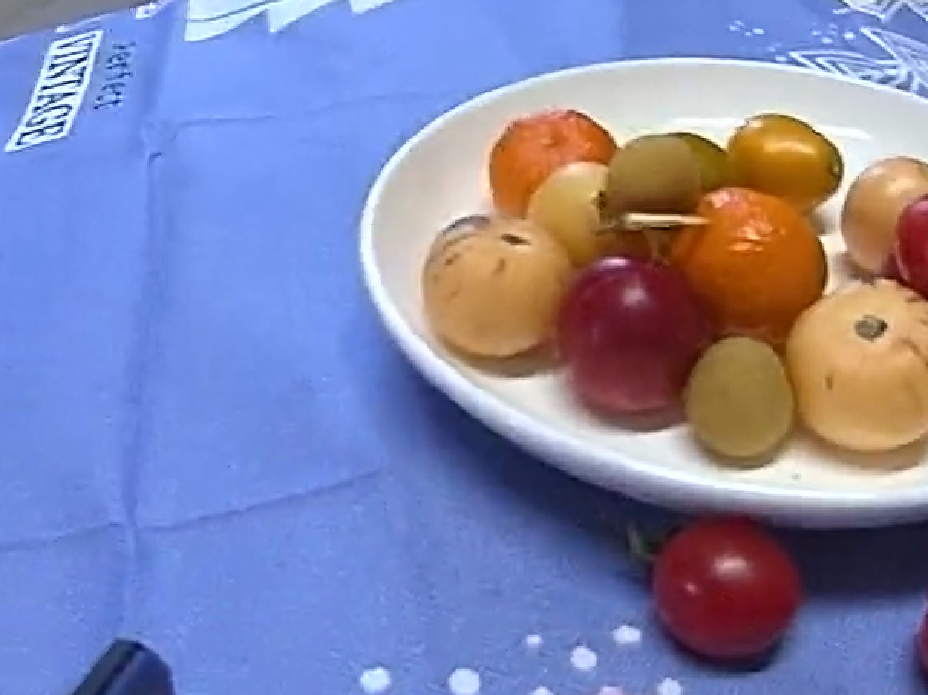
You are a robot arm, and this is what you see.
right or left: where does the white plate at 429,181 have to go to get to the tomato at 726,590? Right
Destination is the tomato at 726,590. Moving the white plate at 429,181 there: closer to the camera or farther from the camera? Closer
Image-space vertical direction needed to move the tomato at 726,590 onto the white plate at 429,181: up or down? Up
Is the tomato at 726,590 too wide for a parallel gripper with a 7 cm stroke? No
